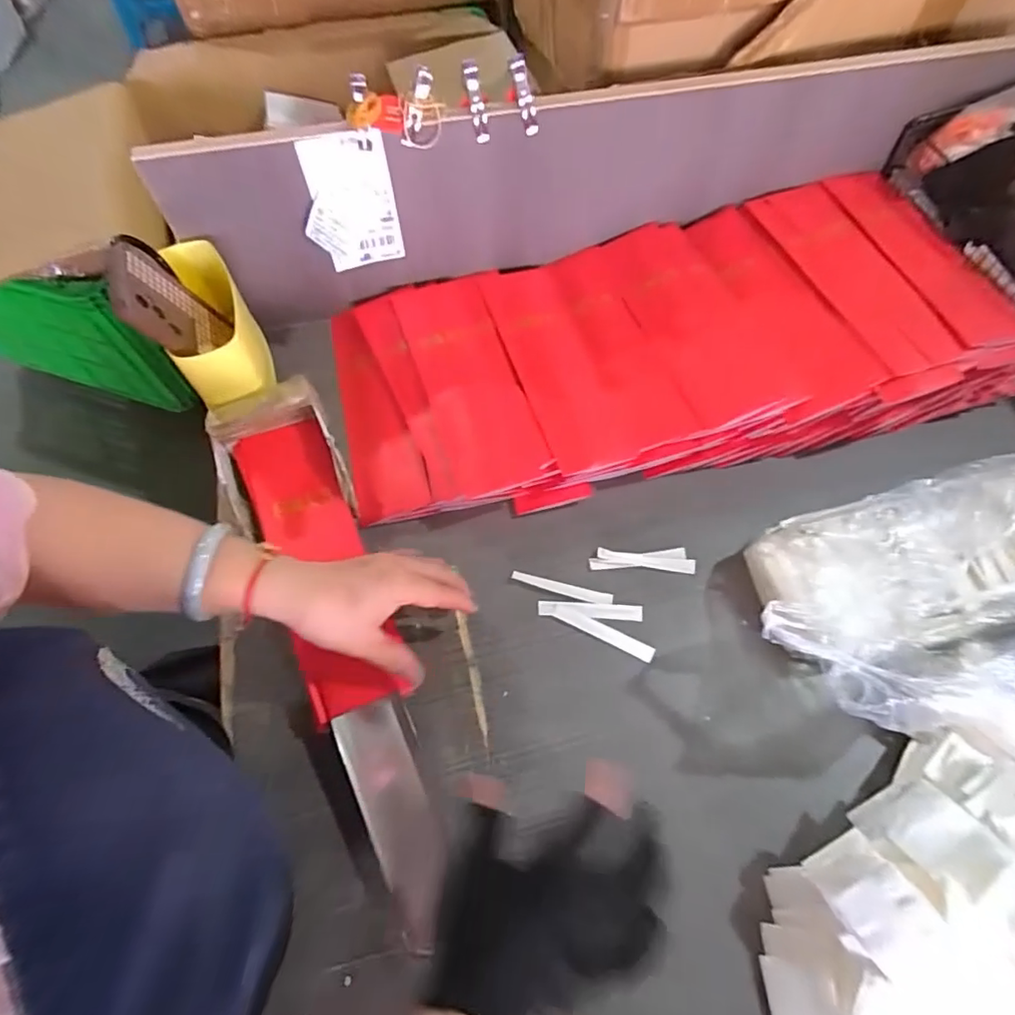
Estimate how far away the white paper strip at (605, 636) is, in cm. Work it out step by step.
Edges: (543, 603), (654, 654)
Real size: about 10.9 cm
Size in pixels = sqrt((654 - 543)^2 + (654 - 603)^2) = 122 px
Focal length: about 550 px
Distance from the camera = focal length * real size / size in pixels = 550 * 10.9 / 122 = 49.1 cm
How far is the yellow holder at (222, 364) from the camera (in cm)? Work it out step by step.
Edges: (172, 244), (241, 400)
Real size: about 16.3 cm
Size in pixels = sqrt((241 - 172)^2 + (400 - 244)^2) = 171 px
Distance from the camera = focal length * real size / size in pixels = 550 * 16.3 / 171 = 52.4 cm
